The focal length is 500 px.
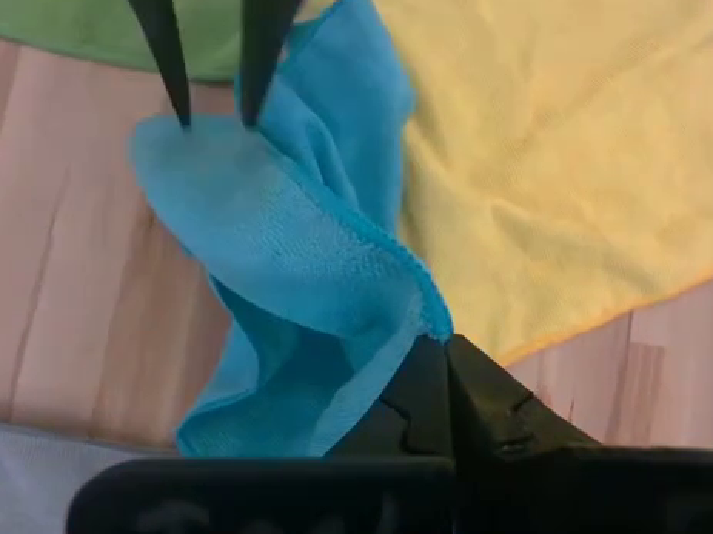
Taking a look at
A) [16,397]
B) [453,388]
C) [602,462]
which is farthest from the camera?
[16,397]

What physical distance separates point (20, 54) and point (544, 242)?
0.335 metres

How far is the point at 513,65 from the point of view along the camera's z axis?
0.311 meters

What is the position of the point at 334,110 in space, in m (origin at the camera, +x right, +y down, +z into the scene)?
(-0.012, -0.089, 0.284)

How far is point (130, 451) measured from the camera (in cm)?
28.3

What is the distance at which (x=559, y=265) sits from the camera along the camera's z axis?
30.1 cm

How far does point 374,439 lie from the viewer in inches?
2.46

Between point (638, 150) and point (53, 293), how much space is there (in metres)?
0.365

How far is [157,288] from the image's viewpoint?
0.297 meters

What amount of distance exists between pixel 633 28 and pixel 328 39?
0.660 feet

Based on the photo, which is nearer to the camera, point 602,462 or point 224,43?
point 602,462

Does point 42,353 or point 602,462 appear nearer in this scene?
point 602,462

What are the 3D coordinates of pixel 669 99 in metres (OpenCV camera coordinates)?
(0.202, -0.109, 0.311)

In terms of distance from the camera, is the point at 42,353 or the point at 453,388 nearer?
the point at 453,388

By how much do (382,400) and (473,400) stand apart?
0.014 metres

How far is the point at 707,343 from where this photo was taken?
0.298 m

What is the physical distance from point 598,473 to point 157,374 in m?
0.291

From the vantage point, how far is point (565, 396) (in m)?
0.294

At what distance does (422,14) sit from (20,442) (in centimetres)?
34.2

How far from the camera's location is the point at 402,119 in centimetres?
28.2

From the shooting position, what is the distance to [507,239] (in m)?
0.302

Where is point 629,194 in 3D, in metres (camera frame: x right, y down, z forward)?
(0.172, -0.046, 0.305)

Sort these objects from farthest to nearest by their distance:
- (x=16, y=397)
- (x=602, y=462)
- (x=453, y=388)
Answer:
(x=16, y=397)
(x=453, y=388)
(x=602, y=462)
